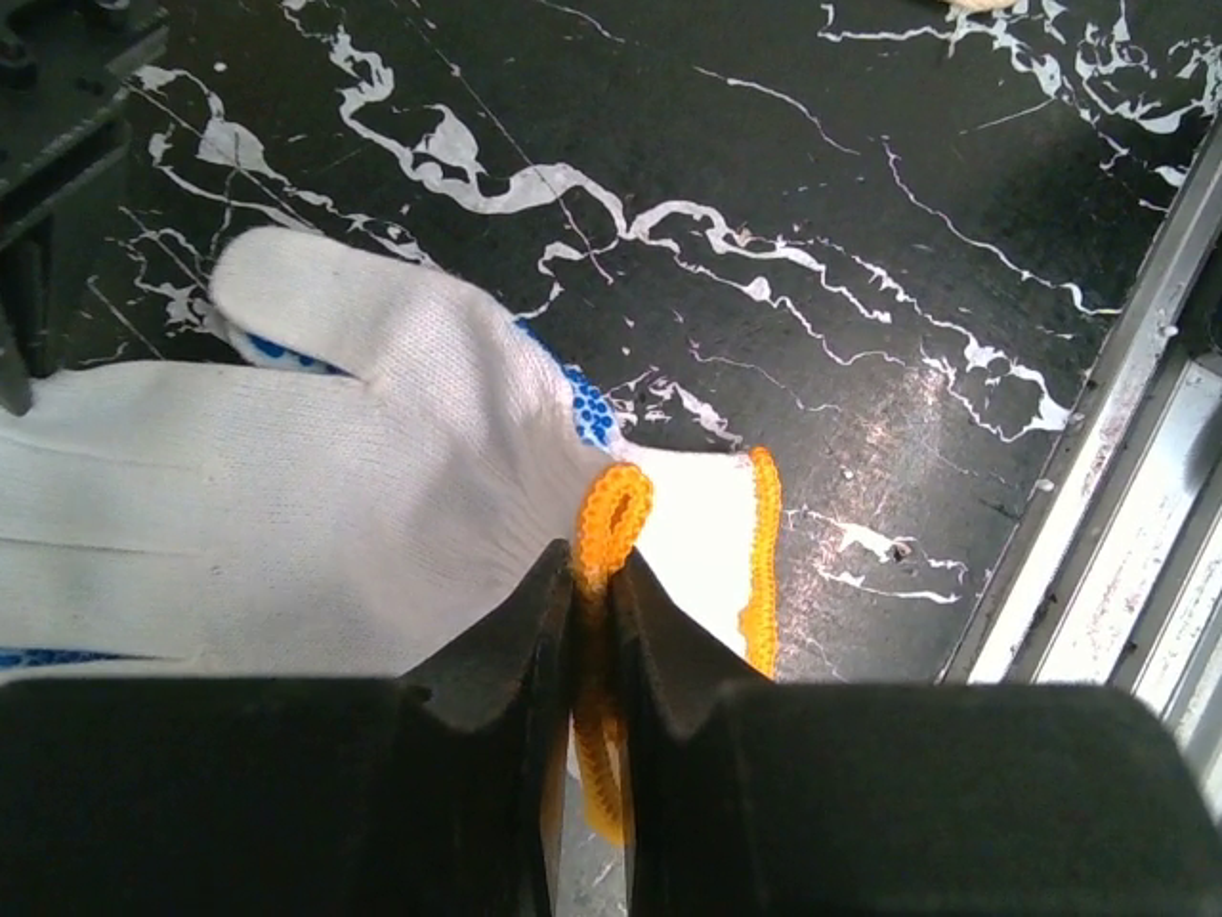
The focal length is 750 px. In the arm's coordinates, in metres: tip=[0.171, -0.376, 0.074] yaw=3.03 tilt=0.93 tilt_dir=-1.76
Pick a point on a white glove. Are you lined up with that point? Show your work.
White glove: pixel (210, 520)
Going straight down, the gripper lands at: (592, 558)
Error right in the picture ~ -0.095 m
Error up in the picture ~ 0.006 m
Picture right, in the arm's axes = (cos(yaw), sin(yaw)) = (cos(3.03), sin(3.03)) = (-0.994, 0.111)
Picture up, in the arm's axes = (-sin(yaw), cos(yaw)) = (-0.111, -0.994)
Move = error right * picture right + error up * picture up = -0.095 * (-0.994, 0.111) + 0.006 * (-0.111, -0.994) = (0.094, -0.017) m
Target = tip + move = (0.171, -0.376) + (0.094, -0.017) = (0.265, -0.393) m
Length of the move = sqrt(0.094**2 + (-0.017)**2) = 0.096 m
Lined up (within 0.02 m)? 0.096 >= 0.02, so no
